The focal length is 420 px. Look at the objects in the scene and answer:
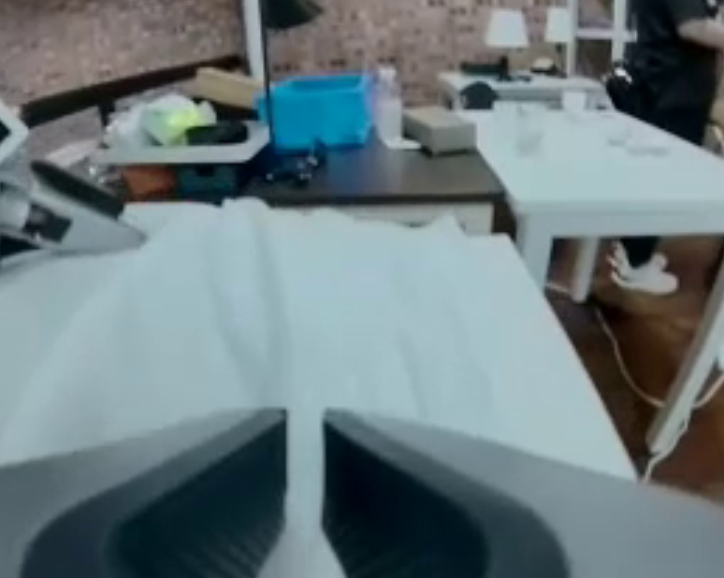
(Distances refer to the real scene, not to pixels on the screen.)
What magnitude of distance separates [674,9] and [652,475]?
4.607 feet

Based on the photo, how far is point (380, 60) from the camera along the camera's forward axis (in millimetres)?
2558

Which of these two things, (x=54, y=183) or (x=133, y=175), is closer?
(x=54, y=183)

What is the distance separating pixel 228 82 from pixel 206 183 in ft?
1.592

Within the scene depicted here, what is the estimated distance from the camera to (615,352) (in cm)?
147.4

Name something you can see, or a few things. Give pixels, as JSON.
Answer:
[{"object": "white fabric pillowcase", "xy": [352, 312]}]

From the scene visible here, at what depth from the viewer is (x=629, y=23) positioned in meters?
1.946

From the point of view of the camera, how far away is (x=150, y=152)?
30.10 inches

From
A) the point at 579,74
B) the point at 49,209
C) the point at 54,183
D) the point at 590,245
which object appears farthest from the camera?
the point at 579,74

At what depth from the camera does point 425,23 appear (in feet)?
7.921

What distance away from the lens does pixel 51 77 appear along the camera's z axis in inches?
104.37

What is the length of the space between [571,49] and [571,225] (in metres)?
2.251

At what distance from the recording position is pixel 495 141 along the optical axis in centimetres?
99.6

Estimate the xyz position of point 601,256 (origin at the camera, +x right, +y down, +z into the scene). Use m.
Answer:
(1.165, -0.123, 1.956)

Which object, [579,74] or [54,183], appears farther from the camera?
[579,74]

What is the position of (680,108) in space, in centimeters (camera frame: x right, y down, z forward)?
(111.7, -56.4, 121.4)

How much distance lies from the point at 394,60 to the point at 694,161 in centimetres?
217.6

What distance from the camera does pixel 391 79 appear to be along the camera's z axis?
3.332ft
